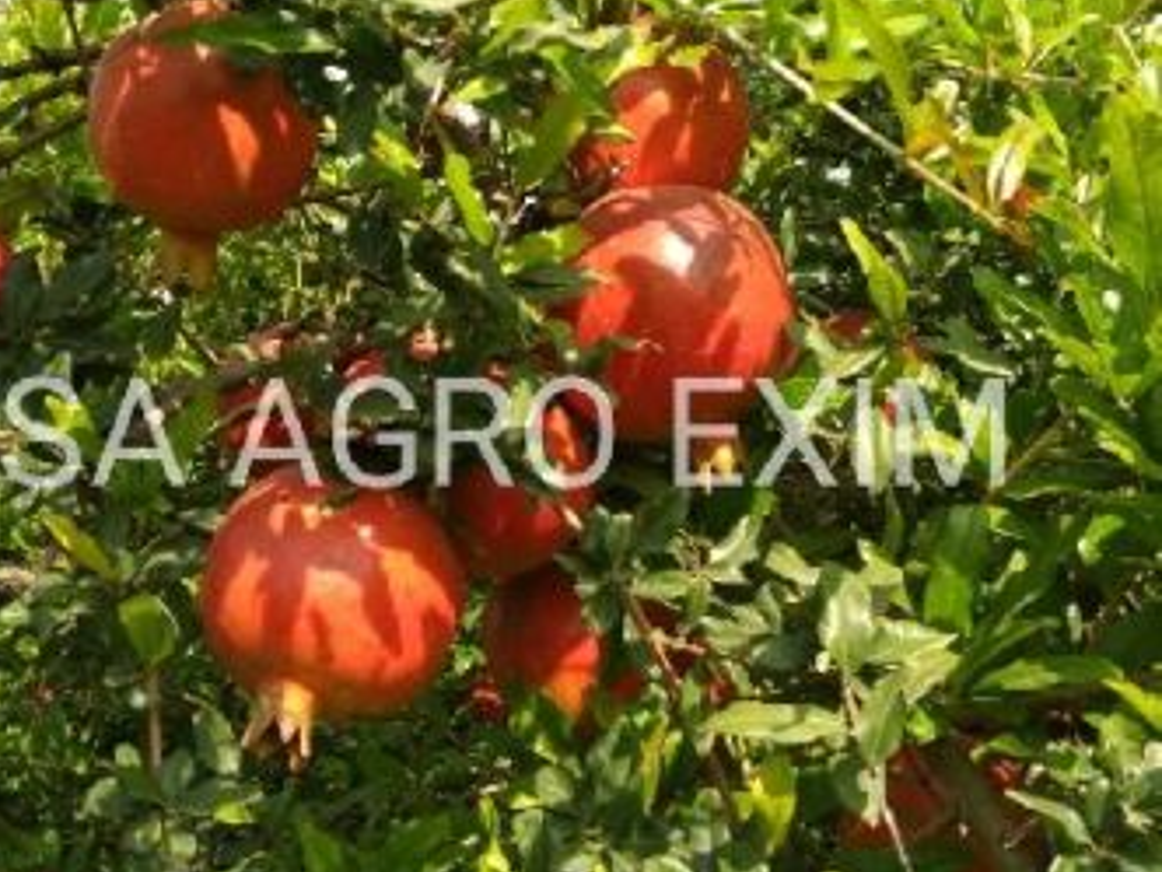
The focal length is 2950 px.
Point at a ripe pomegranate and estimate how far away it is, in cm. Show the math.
Pixel: (327, 604)
Endpoints: (232, 677), (435, 523)
Apparent size = sqrt((435 - 232)**2 + (677 - 523)**2) = 255 px
Real size ~ 8.2 cm
Depth = focal length * real size / apparent size = 2950 * 8.2 / 255 = 94.9 cm
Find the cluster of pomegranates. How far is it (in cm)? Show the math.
Pixel: (414, 555)
Endpoints: (281, 737), (743, 92)
Apparent size = sqrt((743 - 281)**2 + (737 - 92)**2) = 793 px
Real size ~ 26.7 cm
Depth = focal length * real size / apparent size = 2950 * 26.7 / 793 = 99.3 cm
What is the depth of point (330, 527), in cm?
95.6
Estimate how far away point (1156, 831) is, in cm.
96.5
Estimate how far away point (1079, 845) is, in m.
0.976
